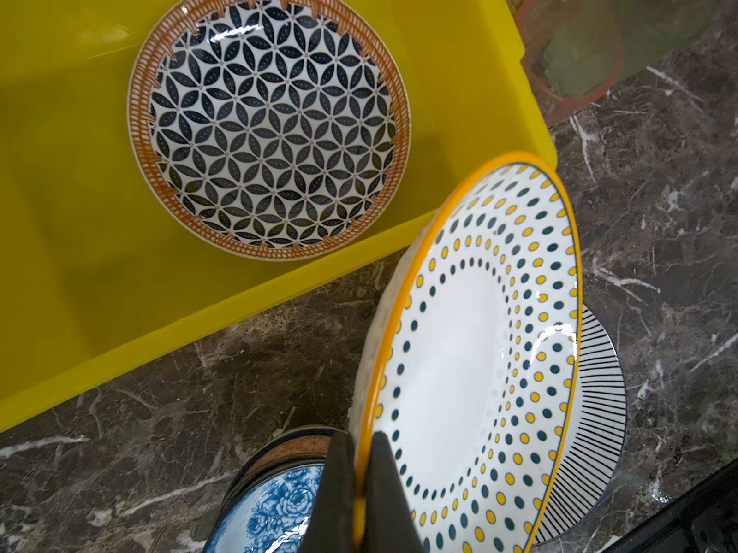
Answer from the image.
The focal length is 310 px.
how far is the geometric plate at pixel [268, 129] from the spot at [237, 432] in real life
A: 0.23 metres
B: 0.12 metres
A
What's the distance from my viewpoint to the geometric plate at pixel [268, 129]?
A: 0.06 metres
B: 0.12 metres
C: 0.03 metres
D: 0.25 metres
D
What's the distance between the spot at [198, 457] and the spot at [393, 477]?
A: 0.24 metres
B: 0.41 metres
A
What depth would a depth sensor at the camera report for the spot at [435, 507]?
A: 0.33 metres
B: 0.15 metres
B
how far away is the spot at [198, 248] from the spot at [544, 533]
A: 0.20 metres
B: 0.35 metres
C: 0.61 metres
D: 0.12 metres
B
